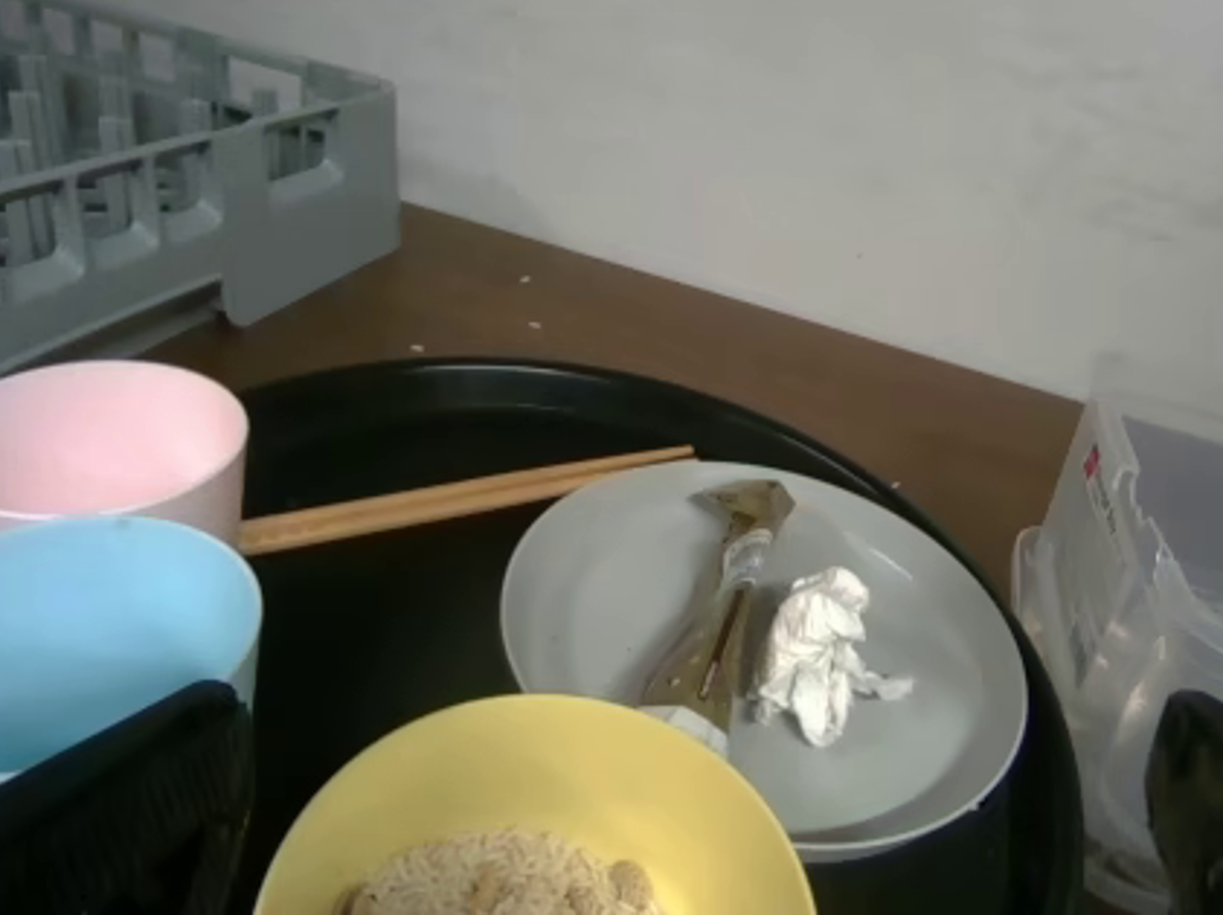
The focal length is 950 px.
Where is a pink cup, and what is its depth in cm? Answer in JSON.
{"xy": [106, 437], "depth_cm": 28.2}
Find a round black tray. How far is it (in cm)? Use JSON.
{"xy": [384, 643], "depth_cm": 31.9}
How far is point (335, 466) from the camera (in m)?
0.399
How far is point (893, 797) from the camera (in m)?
0.296
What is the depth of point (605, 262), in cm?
65.7
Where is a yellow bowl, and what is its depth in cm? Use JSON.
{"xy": [570, 768], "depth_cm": 24.9}
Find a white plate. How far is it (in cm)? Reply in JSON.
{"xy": [617, 553], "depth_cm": 37.3}
